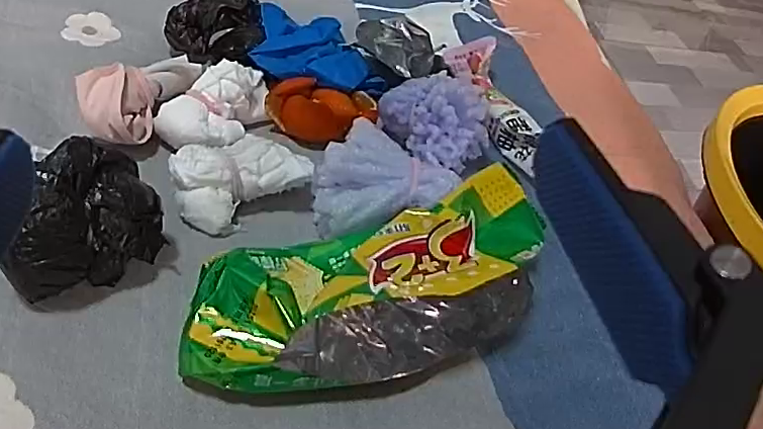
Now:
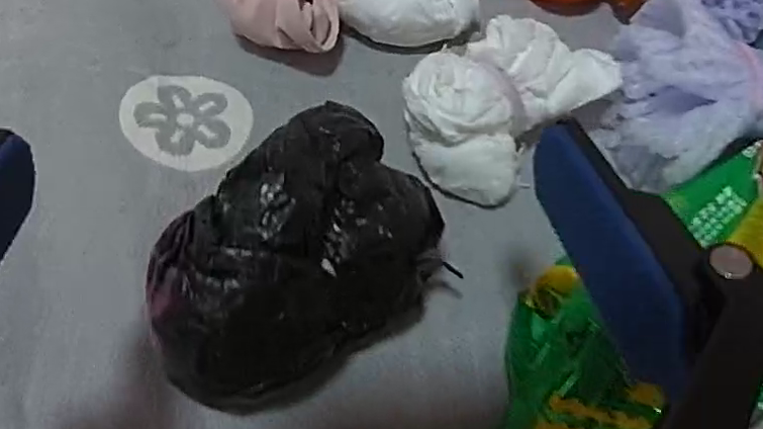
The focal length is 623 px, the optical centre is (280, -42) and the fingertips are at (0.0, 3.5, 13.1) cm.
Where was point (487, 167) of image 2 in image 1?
[210, 206]
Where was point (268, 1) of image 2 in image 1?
[105, 111]
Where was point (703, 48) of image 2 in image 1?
[373, 155]
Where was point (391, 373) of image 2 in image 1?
[129, 305]
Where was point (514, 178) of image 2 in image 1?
[231, 221]
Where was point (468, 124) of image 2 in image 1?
[197, 177]
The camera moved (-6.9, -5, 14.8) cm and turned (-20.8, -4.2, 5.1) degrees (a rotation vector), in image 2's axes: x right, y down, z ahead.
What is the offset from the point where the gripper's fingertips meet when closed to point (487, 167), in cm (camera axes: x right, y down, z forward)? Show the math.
In image 1: (210, 206)
Lens distortion: too large to triangulate
Depth: about 17.4 cm
Right of the camera: about 6.3 cm
Down from the camera: about 6.3 cm
From the fingertips = (right, down, depth) - fingertips = (6.3, 6.3, 17.4) - (0.0, 3.5, 13.1) = (6.3, 2.8, 4.3) cm
Is that point where the fingertips would close? no
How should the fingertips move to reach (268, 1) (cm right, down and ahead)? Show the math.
In image 1: (105, 111)
Lens distortion: too large to triangulate
Depth: about 21.8 cm
Right of the camera = (x - centre x) * depth / focal length = (268 - 280) * 21.8 / 623 = -0.4 cm
Down from the camera = (y - centre y) * depth / focal length = (1 - (-42)) * 21.8 / 623 = 1.5 cm
From the fingertips = (right, down, depth) - fingertips = (-0.4, 1.5, 21.8) - (0.0, 3.5, 13.1) = (-0.4, -2.0, 8.7) cm
Is that point where the fingertips would close? no
